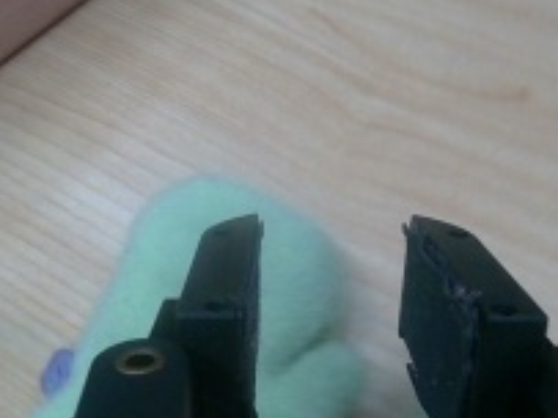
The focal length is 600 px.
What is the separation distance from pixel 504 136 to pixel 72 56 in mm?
175

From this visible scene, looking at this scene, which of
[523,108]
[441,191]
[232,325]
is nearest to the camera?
[232,325]

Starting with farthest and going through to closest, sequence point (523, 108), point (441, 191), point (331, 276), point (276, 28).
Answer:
point (276, 28) > point (523, 108) > point (441, 191) > point (331, 276)

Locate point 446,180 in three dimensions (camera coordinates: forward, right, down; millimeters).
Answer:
(210, 59, -10)

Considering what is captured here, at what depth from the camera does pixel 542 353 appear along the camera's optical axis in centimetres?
7.1

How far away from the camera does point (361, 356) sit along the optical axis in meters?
0.17

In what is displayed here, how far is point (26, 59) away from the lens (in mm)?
251

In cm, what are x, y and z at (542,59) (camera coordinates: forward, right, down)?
(24.5, 10.6, -6.0)

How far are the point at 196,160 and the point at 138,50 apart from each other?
0.07 m

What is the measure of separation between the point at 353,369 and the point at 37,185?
131mm

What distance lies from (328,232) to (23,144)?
0.392 ft

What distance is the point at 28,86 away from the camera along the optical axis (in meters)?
0.24

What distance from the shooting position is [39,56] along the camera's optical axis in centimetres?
25.2

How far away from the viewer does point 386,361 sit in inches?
6.77

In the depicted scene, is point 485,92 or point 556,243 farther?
point 485,92

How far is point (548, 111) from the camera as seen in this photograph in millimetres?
228

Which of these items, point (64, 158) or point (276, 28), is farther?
point (276, 28)

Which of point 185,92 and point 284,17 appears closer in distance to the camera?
point 185,92

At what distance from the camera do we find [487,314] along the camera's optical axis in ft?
0.23

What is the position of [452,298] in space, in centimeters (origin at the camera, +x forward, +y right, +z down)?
(7.9, 2.3, 1.2)

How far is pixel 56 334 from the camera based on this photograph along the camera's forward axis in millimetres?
179

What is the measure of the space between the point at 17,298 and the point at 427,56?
0.18 meters

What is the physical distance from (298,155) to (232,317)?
0.533 ft
